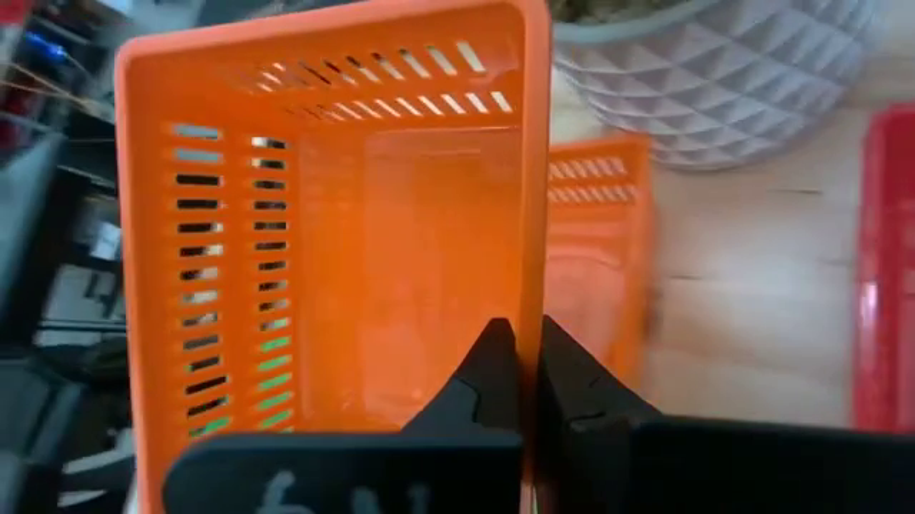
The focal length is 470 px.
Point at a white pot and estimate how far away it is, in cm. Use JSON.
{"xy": [719, 76], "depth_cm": 18.2}
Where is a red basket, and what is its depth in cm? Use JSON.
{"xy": [884, 349], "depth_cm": 18.5}
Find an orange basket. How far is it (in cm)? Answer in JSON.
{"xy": [332, 129], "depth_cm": 17.5}
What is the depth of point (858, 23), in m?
0.191
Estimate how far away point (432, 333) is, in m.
0.172
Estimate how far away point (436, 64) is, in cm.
12.3
